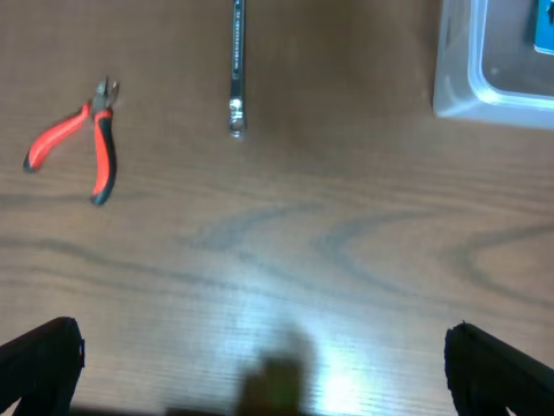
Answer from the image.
Operator: What is the separation between the fingertips and the pliers at 96,110? A rough figure will do.
Robot: roughly 303 millimeters
